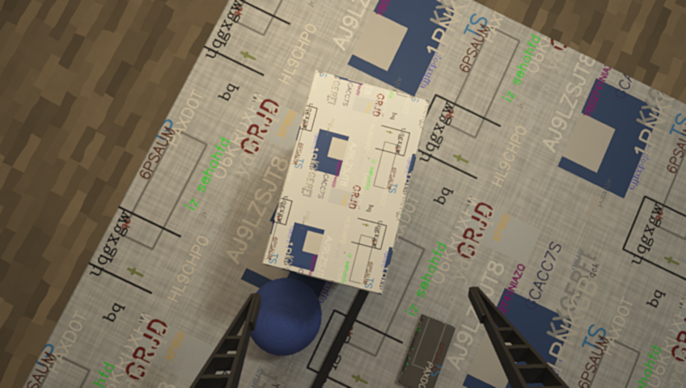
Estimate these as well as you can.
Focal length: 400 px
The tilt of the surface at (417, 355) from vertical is 90°.
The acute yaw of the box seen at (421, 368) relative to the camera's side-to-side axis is 68°.
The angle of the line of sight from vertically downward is 5°.
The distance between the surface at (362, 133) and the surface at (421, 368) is 26cm.
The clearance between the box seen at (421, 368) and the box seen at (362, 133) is 8cm.
